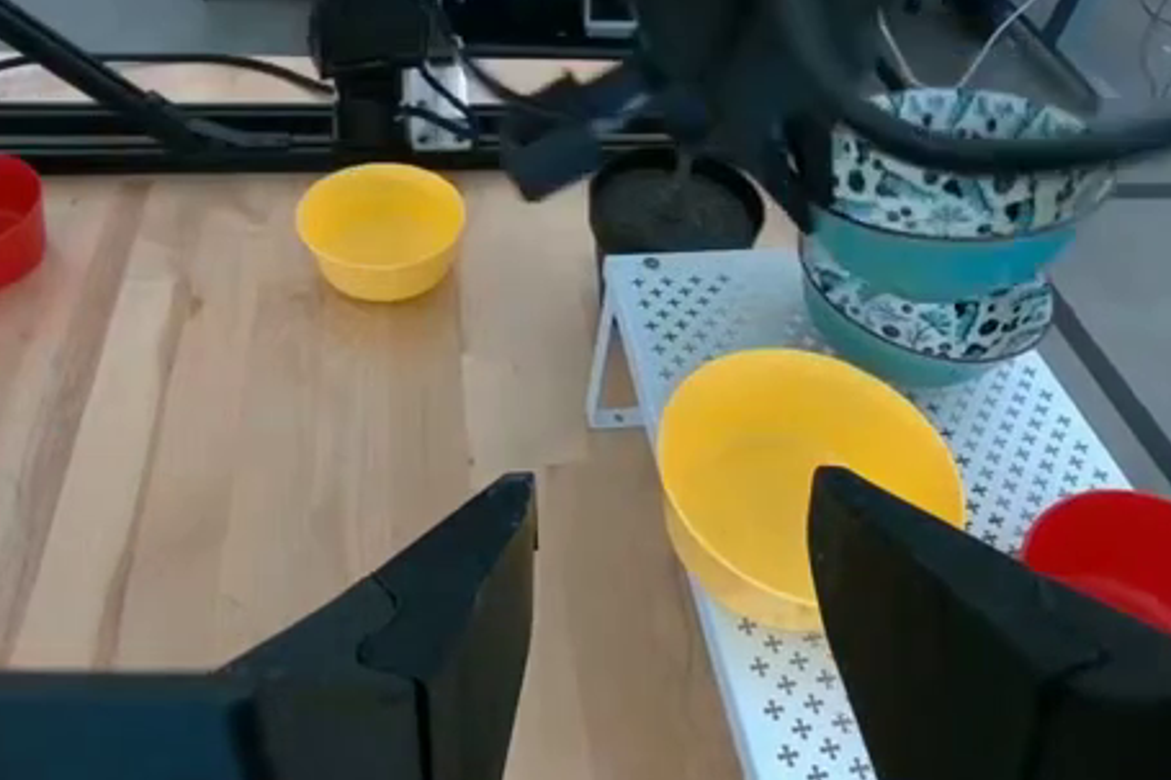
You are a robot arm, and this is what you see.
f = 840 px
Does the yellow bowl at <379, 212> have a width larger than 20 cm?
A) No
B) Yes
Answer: A
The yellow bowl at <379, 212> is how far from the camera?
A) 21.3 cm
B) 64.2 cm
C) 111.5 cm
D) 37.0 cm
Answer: B
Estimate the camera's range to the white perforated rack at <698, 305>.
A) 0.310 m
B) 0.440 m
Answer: B
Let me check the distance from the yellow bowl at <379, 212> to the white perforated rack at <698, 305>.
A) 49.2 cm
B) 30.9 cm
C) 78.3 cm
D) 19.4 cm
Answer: B
